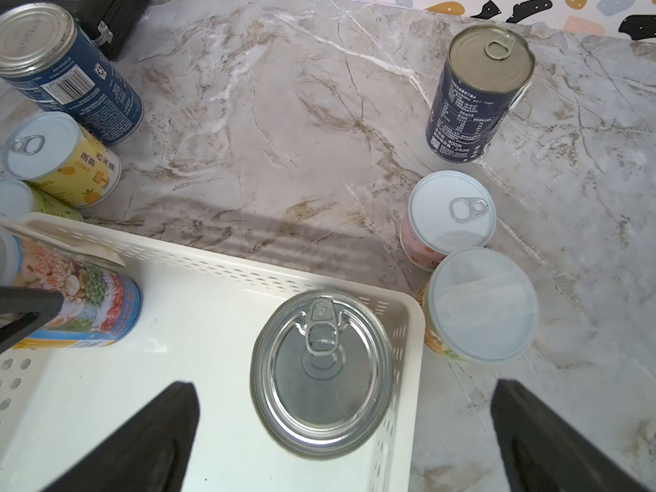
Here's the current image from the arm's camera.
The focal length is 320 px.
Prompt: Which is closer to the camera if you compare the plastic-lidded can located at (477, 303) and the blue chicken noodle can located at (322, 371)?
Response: The blue chicken noodle can

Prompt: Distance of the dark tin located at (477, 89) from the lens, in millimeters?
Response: 266 millimeters

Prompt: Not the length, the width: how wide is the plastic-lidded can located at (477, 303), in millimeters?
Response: 79 millimeters

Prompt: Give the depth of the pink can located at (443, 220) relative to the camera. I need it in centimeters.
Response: 27 centimeters

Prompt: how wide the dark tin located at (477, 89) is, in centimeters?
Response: 7 centimeters

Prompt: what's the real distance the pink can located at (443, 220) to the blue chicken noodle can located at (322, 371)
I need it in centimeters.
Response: 15 centimeters

